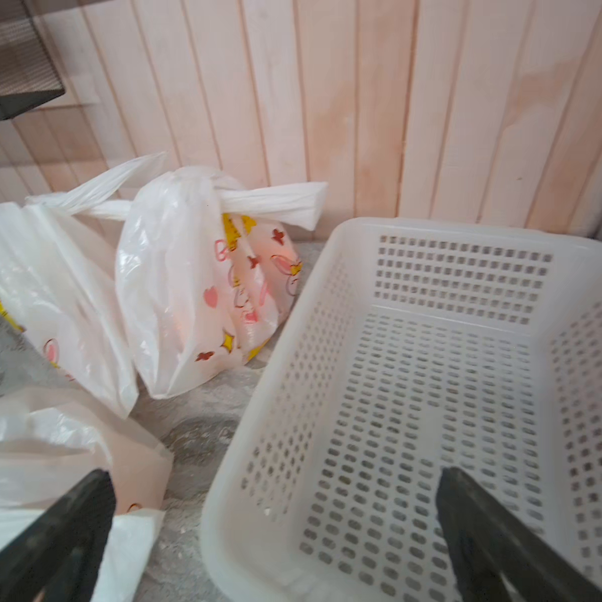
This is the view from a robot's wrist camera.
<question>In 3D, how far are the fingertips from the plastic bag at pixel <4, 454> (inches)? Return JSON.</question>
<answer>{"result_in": 10.3}</answer>
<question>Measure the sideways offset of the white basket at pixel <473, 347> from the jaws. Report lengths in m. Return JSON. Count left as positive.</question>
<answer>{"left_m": -0.214}</answer>
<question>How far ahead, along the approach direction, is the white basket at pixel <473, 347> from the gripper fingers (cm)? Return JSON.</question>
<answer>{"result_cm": 24.9}</answer>
